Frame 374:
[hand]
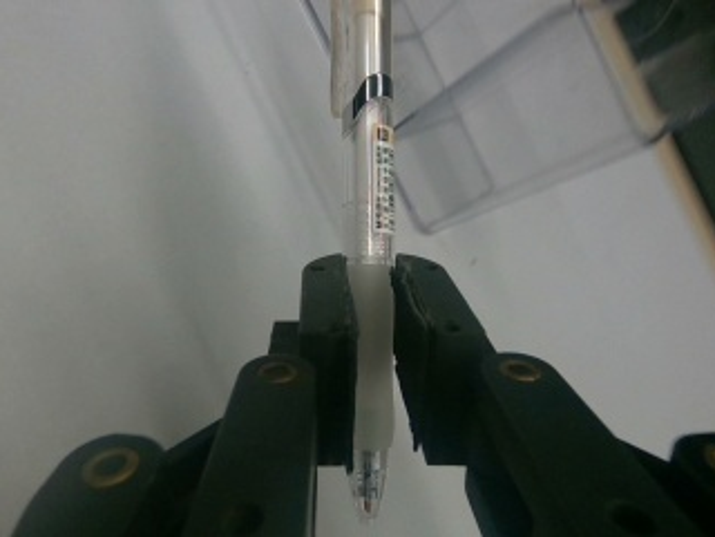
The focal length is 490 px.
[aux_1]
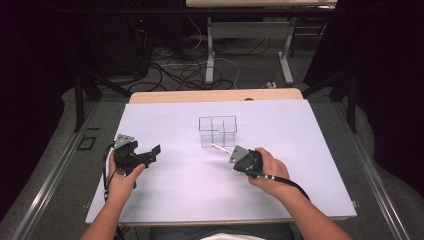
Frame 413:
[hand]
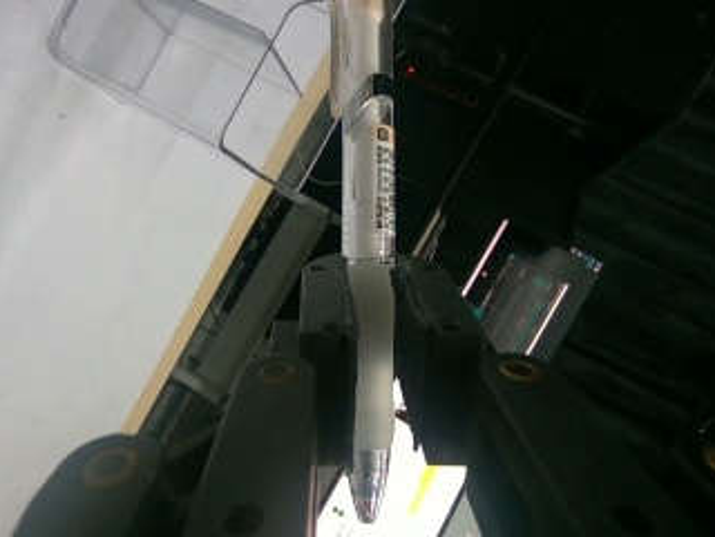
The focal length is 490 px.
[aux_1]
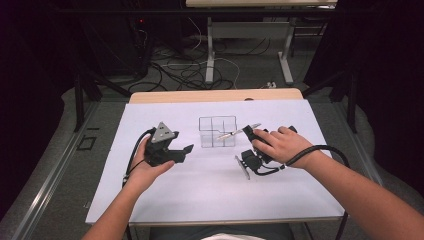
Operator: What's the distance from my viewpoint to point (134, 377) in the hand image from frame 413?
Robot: approximately 392 mm
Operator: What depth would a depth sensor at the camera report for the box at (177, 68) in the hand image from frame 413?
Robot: approximately 172 mm
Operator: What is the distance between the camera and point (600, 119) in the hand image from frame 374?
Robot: approximately 132 mm
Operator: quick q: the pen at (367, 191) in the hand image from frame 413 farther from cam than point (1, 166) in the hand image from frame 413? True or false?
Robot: false
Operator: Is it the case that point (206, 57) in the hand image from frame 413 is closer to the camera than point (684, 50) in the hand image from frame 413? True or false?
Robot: true
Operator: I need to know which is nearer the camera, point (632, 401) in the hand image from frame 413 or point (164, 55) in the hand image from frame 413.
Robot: point (164, 55) in the hand image from frame 413
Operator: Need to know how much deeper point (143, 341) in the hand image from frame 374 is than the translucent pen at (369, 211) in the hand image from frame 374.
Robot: approximately 36 mm
